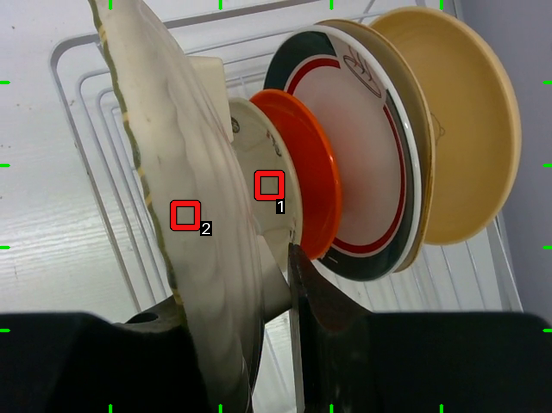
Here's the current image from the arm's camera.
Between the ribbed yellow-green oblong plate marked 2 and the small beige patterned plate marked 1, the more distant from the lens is the small beige patterned plate.
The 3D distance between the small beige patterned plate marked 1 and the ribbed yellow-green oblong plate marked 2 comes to 7.2 inches.
